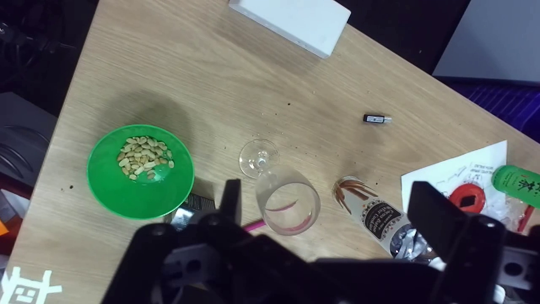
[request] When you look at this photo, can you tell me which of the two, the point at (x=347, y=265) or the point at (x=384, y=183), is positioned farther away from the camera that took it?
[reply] The point at (x=384, y=183)
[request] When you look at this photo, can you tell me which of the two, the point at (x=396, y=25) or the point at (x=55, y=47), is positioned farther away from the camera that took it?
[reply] The point at (x=396, y=25)
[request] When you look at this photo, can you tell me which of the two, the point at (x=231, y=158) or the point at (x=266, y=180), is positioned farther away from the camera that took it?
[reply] The point at (x=231, y=158)
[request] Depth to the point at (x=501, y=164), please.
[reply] Around 0.684 metres
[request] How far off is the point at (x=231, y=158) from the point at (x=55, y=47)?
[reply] Around 0.337 metres
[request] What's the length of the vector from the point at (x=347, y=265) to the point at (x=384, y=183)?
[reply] Around 0.594 metres
